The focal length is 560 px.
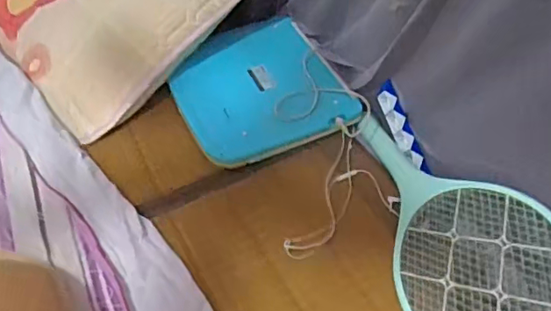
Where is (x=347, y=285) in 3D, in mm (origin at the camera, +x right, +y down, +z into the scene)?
(91, 162, 696)

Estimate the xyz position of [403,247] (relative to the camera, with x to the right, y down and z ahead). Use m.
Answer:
(0.164, 0.118, 0.714)

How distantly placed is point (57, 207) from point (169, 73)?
0.280 m

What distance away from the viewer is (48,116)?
2.885 ft

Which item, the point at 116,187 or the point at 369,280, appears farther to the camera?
the point at 116,187

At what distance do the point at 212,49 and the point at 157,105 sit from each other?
147 millimetres

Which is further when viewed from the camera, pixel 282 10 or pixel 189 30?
pixel 282 10

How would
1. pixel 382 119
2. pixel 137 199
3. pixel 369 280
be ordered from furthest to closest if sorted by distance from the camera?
pixel 382 119 > pixel 137 199 > pixel 369 280

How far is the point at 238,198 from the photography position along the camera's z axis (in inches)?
30.84

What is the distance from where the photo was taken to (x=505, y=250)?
2.075ft

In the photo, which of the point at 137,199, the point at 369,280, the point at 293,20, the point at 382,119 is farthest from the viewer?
the point at 293,20

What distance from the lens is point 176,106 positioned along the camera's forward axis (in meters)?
0.916

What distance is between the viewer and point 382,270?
70.6cm

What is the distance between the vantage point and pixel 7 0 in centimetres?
103.8

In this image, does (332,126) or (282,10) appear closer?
(332,126)

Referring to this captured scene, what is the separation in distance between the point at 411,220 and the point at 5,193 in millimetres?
581

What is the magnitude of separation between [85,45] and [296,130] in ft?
1.278

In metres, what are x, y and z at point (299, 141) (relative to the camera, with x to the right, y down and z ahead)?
(0.037, -0.022, 0.857)

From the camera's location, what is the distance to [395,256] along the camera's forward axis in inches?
28.07

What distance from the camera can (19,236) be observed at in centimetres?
75.8

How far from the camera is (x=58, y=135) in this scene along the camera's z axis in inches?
33.91

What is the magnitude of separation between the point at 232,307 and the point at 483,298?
11.39 inches

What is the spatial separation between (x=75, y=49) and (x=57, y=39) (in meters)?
0.050
